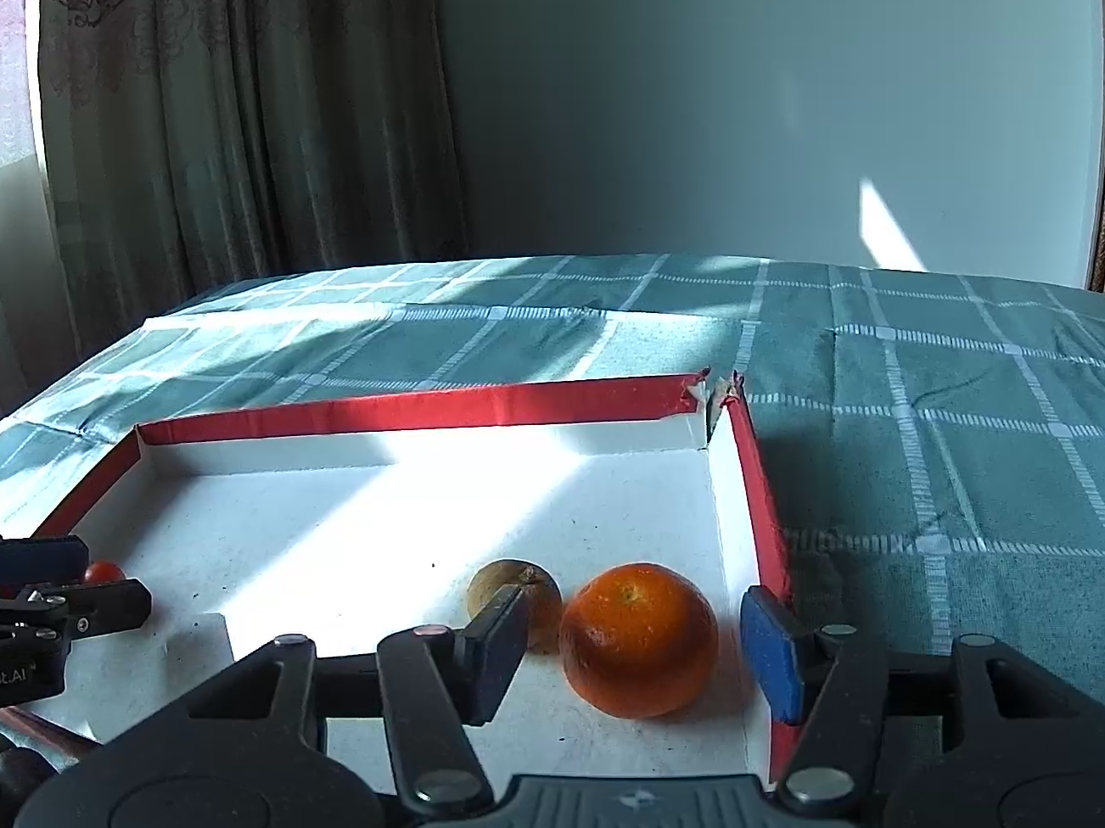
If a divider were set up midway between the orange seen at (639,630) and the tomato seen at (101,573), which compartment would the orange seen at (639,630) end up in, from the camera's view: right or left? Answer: Right.
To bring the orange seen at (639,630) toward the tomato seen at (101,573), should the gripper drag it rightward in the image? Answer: No.
